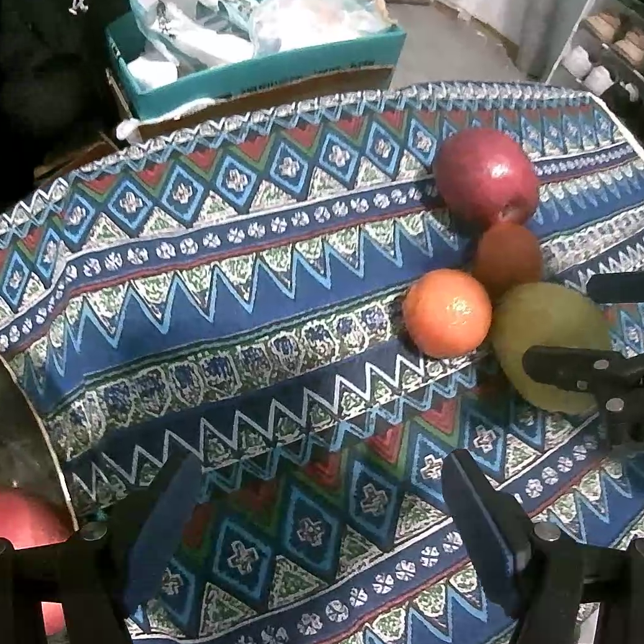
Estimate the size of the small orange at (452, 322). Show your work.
Real size ~ 4.5 cm
Edge pixels: (426, 274), (468, 351)
Size in pixels = sqrt((468 - 426)**2 + (351 - 274)**2) = 88 px
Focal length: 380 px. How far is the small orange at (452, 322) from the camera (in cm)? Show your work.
Distance = focal length * real size / size in pixels = 380 * 4.5 / 88 = 19.4 cm
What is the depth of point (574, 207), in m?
0.270
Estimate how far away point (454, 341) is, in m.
0.180
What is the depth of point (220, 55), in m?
0.334
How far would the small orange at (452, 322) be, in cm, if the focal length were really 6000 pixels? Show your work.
Distance = focal length * real size / size in pixels = 6000 * 4.5 / 88 = 306.8 cm
